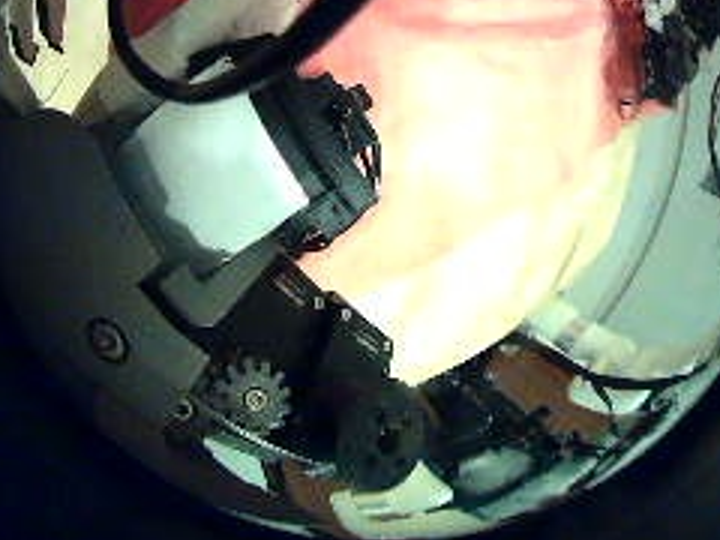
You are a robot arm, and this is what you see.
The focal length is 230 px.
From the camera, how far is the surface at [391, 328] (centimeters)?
Looks like 25.9 centimeters.

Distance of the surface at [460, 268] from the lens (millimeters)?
It's 226 millimeters away.

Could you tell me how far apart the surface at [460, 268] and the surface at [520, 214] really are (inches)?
Just about 3.4 inches.

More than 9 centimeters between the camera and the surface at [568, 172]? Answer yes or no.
yes

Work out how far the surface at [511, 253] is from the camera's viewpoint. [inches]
It's 9.8 inches away.

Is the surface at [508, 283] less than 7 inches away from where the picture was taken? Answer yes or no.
no

